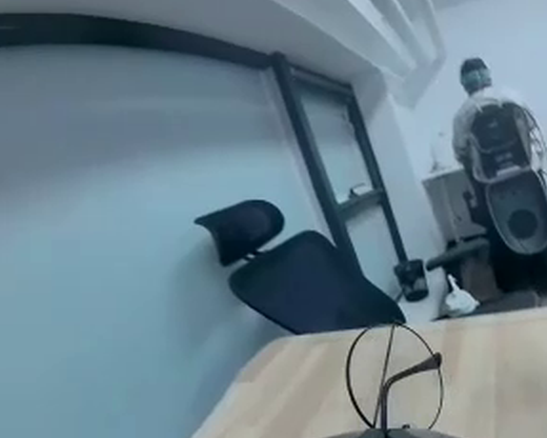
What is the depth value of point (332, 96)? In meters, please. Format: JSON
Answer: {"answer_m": 2.024}
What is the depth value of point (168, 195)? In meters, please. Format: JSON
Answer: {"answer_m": 0.936}
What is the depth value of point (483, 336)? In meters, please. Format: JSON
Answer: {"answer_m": 0.305}
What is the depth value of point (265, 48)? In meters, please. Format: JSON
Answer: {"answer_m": 1.393}
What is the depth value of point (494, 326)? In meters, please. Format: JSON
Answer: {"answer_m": 0.310}
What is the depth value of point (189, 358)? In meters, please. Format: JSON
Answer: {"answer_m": 0.801}
